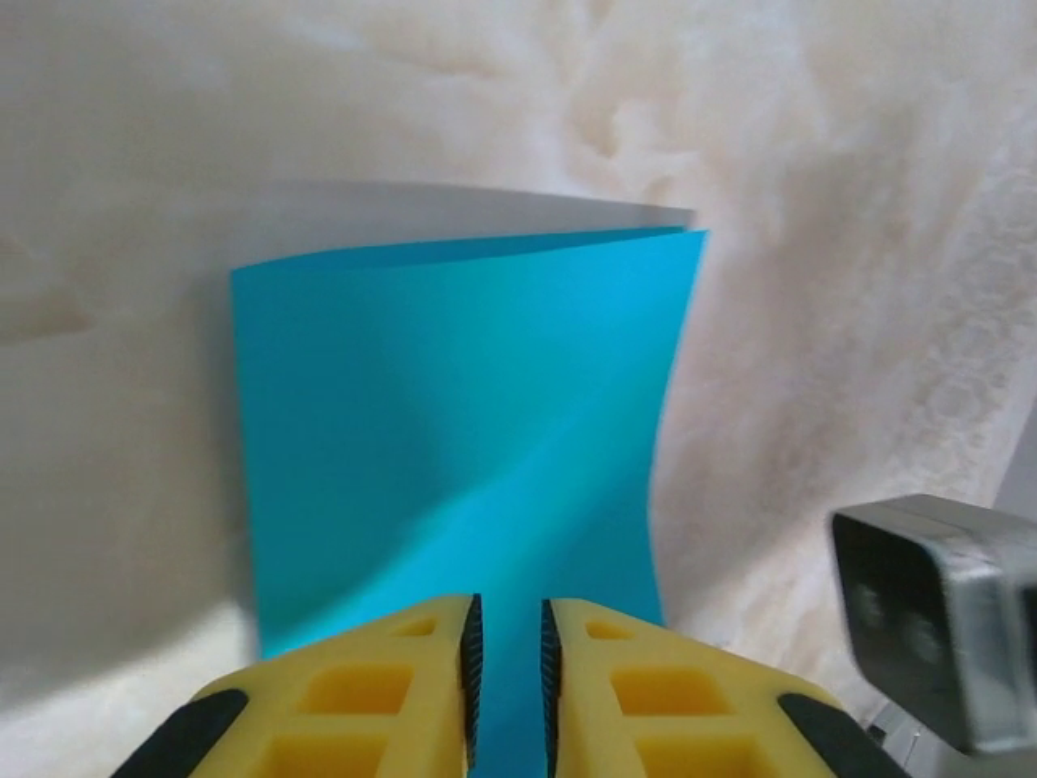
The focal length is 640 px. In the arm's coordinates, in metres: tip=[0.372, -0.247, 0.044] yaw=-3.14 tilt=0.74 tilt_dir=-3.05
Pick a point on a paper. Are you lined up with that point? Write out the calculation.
Paper: at (451, 397)
Going straight down, the gripper lands at: (415, 548)
Gap right in the picture ≈ 0.008 m
Gap up in the picture ≈ 0.027 m
Picture right, in the arm's axes = (cos(yaw), sin(yaw)) = (cos(-3.14), sin(-3.14)) = (-1.000, -0.002)
Picture up, in the arm's axes = (-sin(yaw), cos(yaw)) = (0.002, -1.000)
Move = gap right × picture right + gap up × picture up = 0.008 × (-1.000, -0.002) + 0.027 × (0.002, -1.000) = (-0.008, -0.027) m
Target = tip + move = (0.372, -0.247) + (-0.008, -0.027) = (0.364, -0.274) m
Distance to move = √((-0.008)² + (-0.027)²) = 0.028 m
Lined up (within 0.02 m)? 0.028 ≥ 0.02, so no
